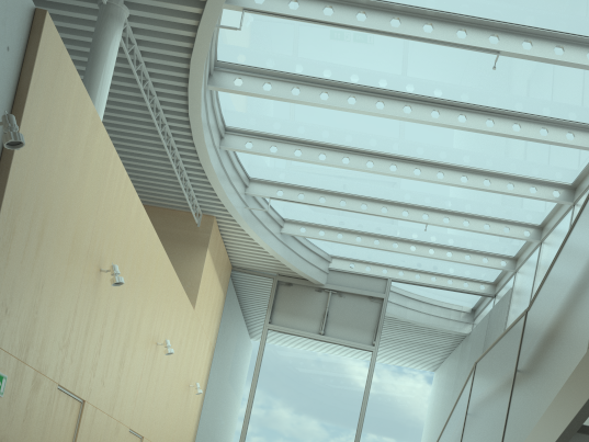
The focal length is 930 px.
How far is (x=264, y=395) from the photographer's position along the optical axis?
54.0 ft

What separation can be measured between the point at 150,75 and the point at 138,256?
1.75 metres

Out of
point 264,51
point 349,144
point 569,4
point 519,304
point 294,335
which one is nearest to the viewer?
point 569,4

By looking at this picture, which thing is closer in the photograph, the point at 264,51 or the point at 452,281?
the point at 264,51

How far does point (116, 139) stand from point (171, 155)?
75 cm

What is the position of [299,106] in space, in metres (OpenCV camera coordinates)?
(0.09, -1.23, 11.42)

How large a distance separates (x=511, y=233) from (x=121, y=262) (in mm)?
6581

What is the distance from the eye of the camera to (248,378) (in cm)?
1655

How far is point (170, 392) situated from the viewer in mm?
13002

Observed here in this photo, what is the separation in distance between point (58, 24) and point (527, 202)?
6482mm

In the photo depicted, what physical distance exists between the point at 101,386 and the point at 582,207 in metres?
6.07

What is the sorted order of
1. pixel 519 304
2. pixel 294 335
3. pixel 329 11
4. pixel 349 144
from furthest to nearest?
pixel 294 335 → pixel 519 304 → pixel 349 144 → pixel 329 11

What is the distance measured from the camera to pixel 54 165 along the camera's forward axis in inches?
278

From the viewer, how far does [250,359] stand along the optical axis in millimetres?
16670

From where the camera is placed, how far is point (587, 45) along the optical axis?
29.5 feet

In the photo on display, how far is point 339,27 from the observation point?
905cm

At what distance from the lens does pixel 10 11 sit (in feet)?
20.3

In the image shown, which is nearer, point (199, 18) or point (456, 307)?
point (199, 18)

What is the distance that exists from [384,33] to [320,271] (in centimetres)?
832

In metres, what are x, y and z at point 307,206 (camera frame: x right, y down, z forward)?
(0.21, -0.19, 14.81)

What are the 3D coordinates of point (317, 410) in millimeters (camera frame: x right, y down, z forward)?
(365, 3262, 16362)

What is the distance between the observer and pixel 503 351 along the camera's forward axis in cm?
546

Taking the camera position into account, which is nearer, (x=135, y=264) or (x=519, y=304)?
(x=135, y=264)
